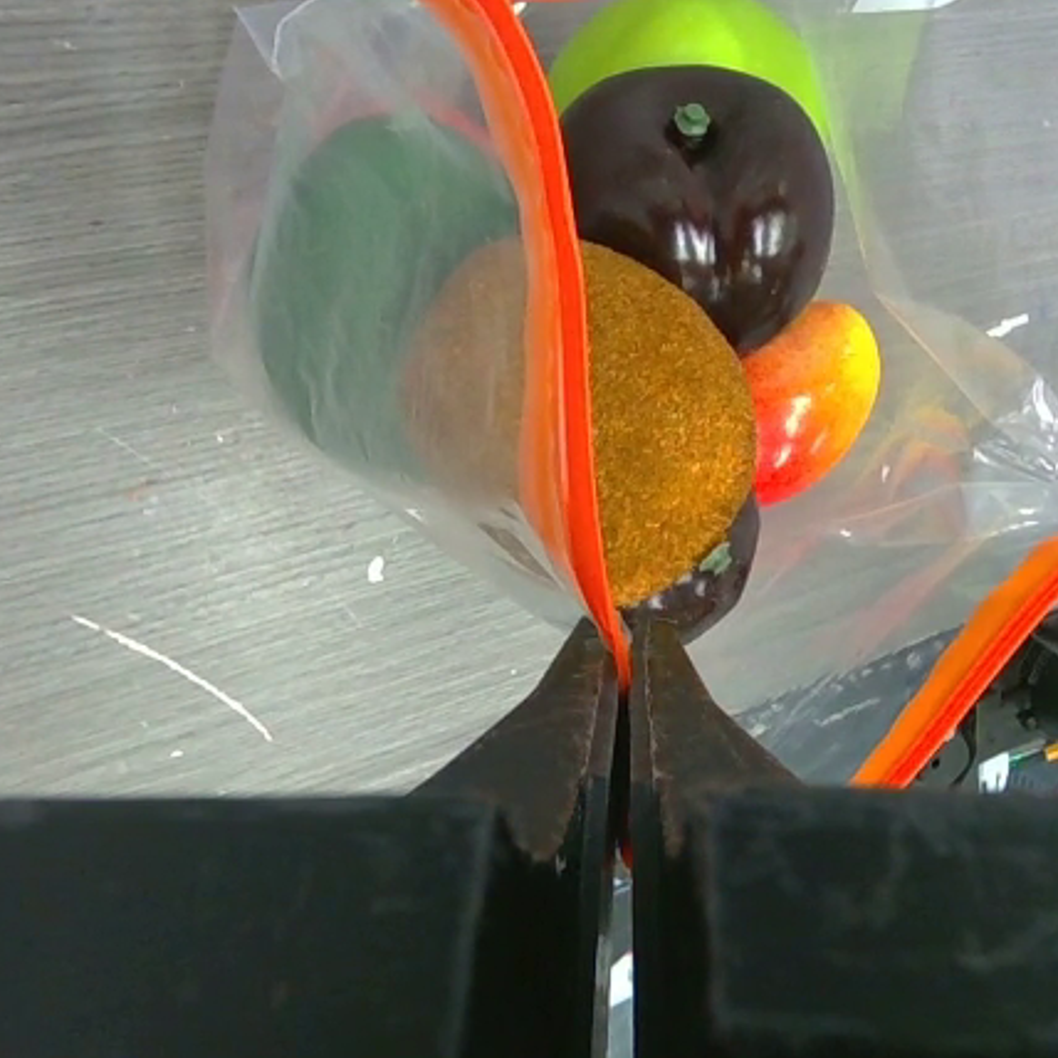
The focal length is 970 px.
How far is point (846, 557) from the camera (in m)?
0.45
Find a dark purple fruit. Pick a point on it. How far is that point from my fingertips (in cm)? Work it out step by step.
Where the fingertips would meet: at (618, 636), depth ≈ 14.9 cm
Dark purple fruit: at (695, 164), depth ≈ 18.8 cm
Ahead = object depth - fingertip depth = 18.8 - 14.9 = 3.9 cm
Right of the fingertips ≈ 1.4 cm
Down from the fingertips ≈ -8.7 cm
Straight-line distance = √(ahead² + right² + down²) = √(3.9² + 1.4² + (-8.7)²) = 9.6 cm
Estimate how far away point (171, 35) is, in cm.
27.6
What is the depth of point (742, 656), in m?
0.44
